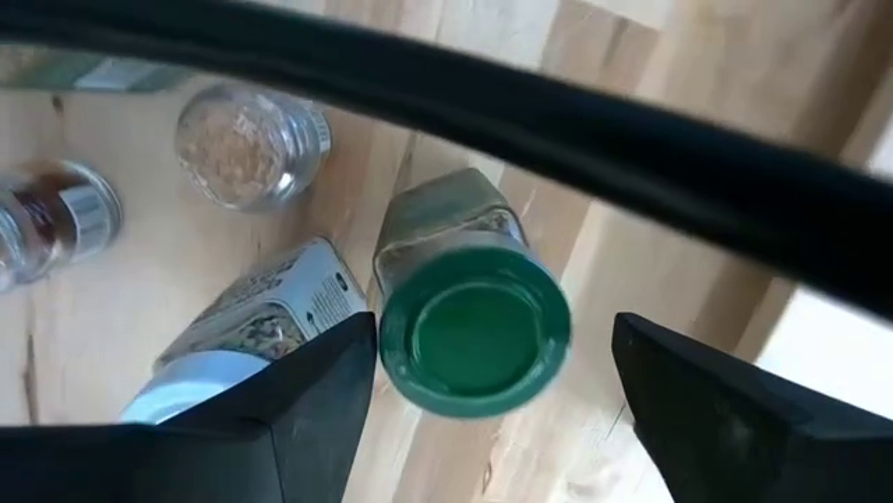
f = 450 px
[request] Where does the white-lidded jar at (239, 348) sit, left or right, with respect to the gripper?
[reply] left
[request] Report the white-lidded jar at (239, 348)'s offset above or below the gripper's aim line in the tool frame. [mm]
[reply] down: 8
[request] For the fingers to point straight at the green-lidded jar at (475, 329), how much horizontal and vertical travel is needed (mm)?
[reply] left: 5 / up: 2
